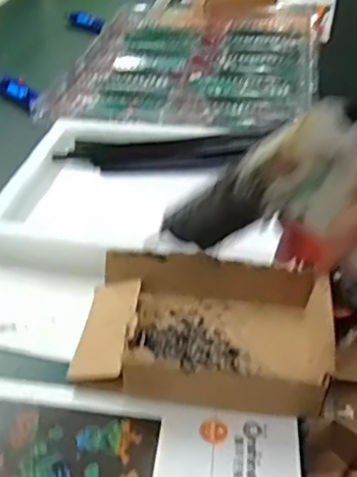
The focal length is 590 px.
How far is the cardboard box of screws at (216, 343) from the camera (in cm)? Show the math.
Edge pixels: (88, 313), (335, 355)
Real span ~ 23.0 cm
Span in pixels = sqrt((335 - 88)**2 + (355 - 313)**2) = 251 px
Distance = focal length * real span / span in pixels = 590 * 23.0 / 251 = 54.1 cm
